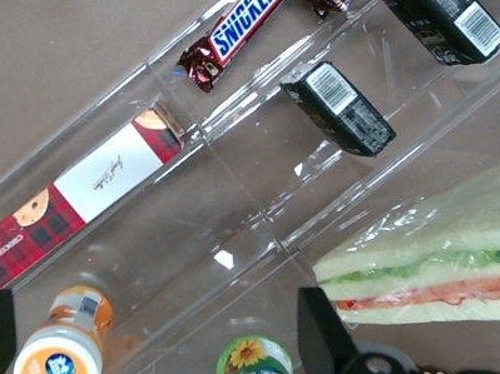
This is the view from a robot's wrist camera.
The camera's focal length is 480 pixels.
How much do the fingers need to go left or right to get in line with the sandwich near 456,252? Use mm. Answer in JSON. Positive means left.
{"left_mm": -146}
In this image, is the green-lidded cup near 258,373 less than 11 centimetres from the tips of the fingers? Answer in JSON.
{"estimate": false}
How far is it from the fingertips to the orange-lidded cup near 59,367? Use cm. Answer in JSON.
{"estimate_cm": 19.6}
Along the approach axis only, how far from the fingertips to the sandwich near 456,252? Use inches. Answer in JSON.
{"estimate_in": 3.6}
